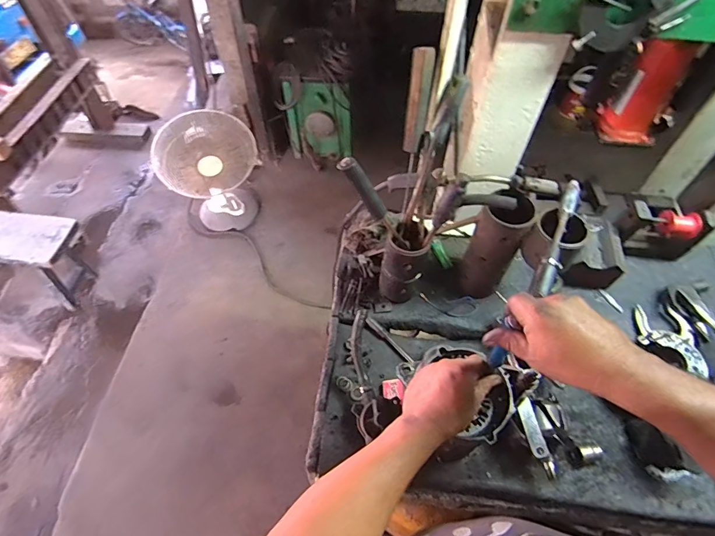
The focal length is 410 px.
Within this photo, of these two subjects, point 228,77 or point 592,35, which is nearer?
point 592,35

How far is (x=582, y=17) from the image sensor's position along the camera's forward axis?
2.274 ft

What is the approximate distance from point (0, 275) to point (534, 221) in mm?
2705

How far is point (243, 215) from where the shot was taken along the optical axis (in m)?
2.154

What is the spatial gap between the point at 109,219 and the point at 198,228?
75.2cm

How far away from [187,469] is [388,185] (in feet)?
4.173

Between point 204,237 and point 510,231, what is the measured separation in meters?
1.730

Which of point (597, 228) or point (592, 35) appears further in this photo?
point (597, 228)

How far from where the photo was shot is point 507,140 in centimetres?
94.5

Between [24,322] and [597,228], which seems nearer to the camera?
[597,228]

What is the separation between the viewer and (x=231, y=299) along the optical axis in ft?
6.118

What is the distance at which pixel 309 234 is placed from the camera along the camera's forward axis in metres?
2.181

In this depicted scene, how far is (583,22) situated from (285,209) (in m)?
1.775

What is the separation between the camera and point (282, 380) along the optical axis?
1640 mm

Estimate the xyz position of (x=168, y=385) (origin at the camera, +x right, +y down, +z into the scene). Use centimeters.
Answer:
(-74.2, 46.1, 162.4)

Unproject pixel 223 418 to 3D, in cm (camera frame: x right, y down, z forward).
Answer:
(-50.8, 57.1, 156.6)

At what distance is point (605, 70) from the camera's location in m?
0.936

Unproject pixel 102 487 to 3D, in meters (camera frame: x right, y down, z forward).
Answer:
(-0.870, 0.751, 1.411)

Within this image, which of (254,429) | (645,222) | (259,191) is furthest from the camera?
(259,191)

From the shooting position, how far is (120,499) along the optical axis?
4.566 feet

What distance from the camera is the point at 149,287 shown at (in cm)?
218.3

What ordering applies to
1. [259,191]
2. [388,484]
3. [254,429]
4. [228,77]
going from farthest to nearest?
1. [259,191]
2. [228,77]
3. [254,429]
4. [388,484]

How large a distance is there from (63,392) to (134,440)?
25.45 inches
